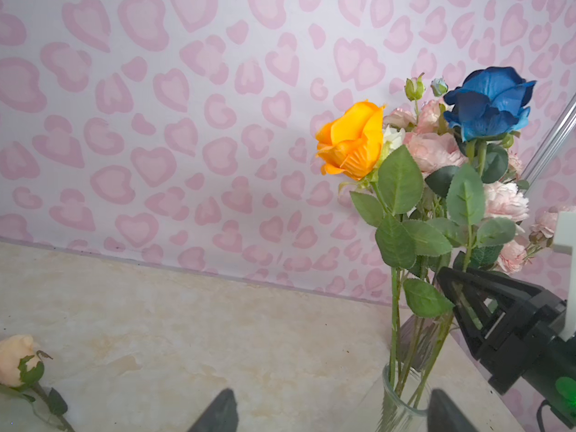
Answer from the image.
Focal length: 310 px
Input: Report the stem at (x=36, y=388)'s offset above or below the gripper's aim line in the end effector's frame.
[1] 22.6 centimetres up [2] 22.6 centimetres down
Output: 2
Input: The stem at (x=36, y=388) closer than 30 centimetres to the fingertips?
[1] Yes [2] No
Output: 2
